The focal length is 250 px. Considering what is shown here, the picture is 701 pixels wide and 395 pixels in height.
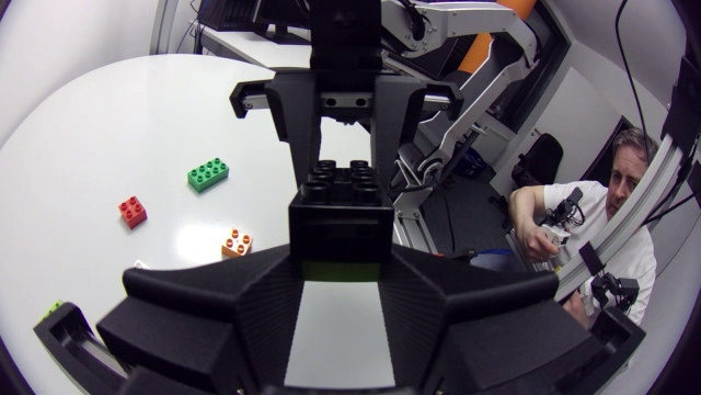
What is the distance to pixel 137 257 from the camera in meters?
0.218

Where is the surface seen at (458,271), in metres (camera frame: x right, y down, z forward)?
(0.030, 0.023, 0.054)

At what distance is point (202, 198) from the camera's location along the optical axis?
328 millimetres

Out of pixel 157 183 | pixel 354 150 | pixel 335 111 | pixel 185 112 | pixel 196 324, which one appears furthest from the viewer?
pixel 354 150

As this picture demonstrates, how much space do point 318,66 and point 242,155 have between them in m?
0.323

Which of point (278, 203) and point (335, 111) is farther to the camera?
point (278, 203)

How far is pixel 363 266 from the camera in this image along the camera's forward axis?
90 mm

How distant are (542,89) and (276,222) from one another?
406.4 cm

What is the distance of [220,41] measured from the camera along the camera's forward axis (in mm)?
899

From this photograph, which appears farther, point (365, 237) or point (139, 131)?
point (139, 131)

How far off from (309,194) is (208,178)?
310 mm

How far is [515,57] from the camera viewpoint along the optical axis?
269 mm

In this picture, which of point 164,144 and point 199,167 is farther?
point 164,144

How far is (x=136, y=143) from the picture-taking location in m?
0.332

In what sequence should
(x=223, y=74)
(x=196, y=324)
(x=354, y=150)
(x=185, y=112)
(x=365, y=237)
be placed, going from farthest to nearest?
(x=223, y=74) → (x=354, y=150) → (x=185, y=112) → (x=365, y=237) → (x=196, y=324)

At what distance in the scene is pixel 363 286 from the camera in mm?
332

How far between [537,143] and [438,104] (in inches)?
122.52

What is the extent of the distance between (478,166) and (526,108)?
1530 millimetres

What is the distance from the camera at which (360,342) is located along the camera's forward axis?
0.265 m

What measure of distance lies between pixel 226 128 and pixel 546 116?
3.490 m

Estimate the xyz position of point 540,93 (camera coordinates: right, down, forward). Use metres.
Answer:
(2.983, -1.256, 2.623)

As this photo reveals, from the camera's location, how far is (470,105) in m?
0.323

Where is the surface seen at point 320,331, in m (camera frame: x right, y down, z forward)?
(-0.022, 0.184, 0.259)
